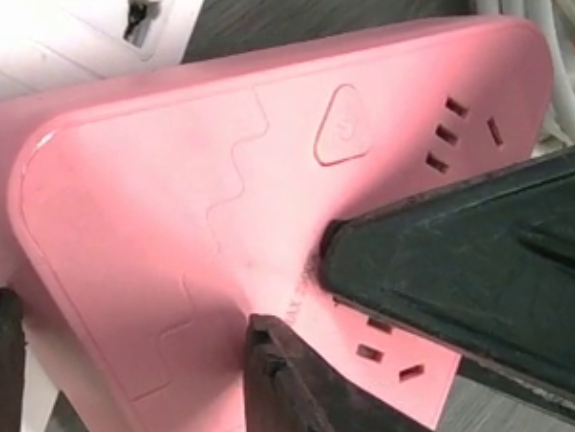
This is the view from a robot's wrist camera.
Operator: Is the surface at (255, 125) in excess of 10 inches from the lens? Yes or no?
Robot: no
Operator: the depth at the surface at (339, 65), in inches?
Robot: About 6.2 inches.
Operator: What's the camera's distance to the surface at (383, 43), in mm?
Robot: About 171 millimeters.
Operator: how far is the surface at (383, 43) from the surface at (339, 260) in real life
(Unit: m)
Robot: About 0.047 meters.
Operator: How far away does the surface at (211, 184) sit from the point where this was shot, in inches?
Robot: Estimated at 5.5 inches.
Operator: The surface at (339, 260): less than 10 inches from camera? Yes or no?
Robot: yes
